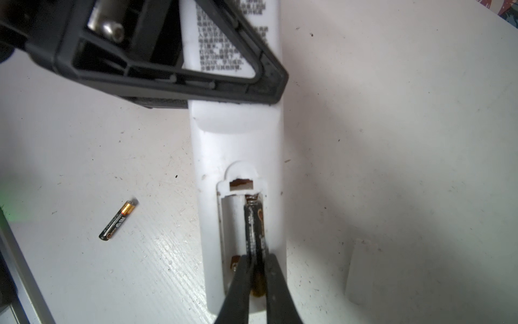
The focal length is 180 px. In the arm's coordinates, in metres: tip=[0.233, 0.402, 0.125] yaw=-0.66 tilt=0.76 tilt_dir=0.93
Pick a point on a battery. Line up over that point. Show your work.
Battery: at (254, 224)
Where the gripper would land: (258, 239)
Offset right in the image ≈ -0.001 m
Offset up in the image ≈ 0.018 m
Image right, in the arm's axes = (cos(yaw), sin(yaw)) = (cos(-0.66), sin(-0.66)) = (0.790, -0.613)
Image up, in the arm's axes = (-sin(yaw), cos(yaw)) = (0.613, 0.790)
Move = offset right × image right + offset up × image up = -0.001 × (0.790, -0.613) + 0.018 × (0.613, 0.790) = (0.010, 0.015) m
Target = tip + move = (0.233, 0.402) + (0.010, 0.015) = (0.243, 0.417) m
Length of the move = √(0.010² + 0.015²) = 0.018 m
Lined up to begin with (within 0.02 m)? 0.018 < 0.02, so yes
